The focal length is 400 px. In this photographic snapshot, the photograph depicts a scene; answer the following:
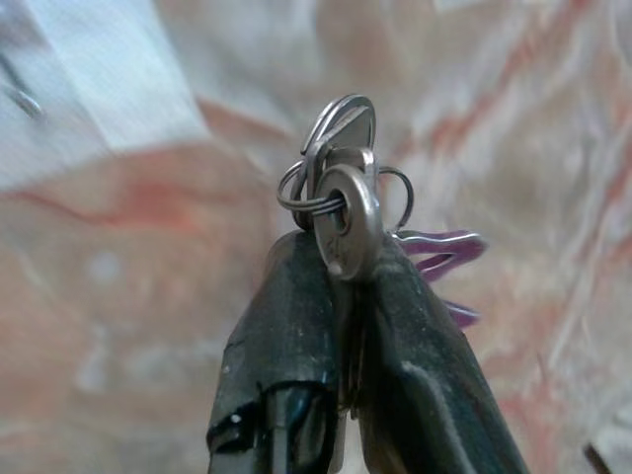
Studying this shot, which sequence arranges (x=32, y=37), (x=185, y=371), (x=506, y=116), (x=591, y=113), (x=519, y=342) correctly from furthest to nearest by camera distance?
(x=519, y=342) → (x=591, y=113) → (x=506, y=116) → (x=185, y=371) → (x=32, y=37)

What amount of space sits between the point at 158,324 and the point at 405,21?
0.169m

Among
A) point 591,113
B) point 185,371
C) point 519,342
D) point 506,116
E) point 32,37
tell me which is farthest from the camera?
point 519,342

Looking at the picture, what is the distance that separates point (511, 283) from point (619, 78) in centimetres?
16.1

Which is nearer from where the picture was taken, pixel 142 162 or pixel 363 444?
pixel 363 444

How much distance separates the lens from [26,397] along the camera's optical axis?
0.502 feet

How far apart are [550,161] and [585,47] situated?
0.231 ft

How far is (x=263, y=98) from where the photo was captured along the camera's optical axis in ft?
0.513

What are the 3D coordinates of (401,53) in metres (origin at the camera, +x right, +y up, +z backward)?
(0.039, 0.081, -0.179)

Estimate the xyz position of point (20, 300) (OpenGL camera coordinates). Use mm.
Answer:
(-103, -24, -140)

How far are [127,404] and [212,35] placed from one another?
0.156 meters

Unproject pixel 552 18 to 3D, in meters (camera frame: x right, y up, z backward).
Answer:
(0.133, 0.120, -0.221)

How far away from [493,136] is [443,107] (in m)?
0.046

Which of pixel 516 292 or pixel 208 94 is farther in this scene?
pixel 516 292

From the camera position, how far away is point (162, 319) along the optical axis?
169 millimetres

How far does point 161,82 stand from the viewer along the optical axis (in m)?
0.137

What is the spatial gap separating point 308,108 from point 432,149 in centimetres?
7.7

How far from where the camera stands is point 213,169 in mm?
157

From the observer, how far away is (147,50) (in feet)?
0.432

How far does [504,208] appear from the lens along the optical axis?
0.850 feet

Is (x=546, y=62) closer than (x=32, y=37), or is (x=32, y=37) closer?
(x=32, y=37)

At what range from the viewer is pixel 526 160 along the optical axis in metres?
0.253

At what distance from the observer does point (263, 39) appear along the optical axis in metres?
0.148
